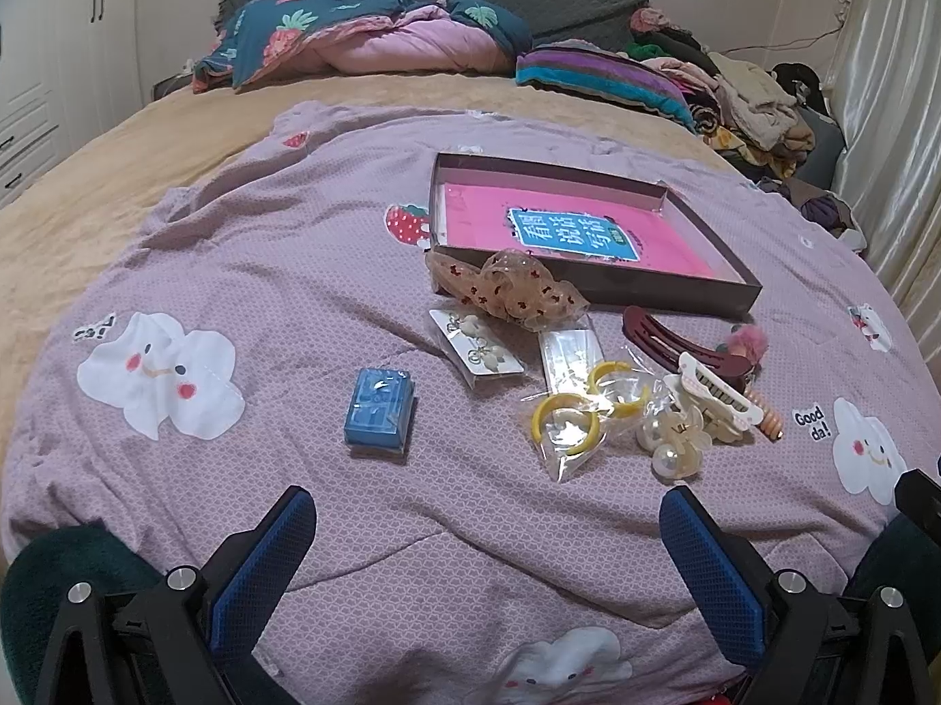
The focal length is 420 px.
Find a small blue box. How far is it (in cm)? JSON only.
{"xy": [377, 421], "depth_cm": 21.2}
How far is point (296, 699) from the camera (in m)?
0.14
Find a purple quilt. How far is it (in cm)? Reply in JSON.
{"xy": [464, 593], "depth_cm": 18.1}
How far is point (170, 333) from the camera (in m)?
0.24
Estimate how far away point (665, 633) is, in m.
0.20
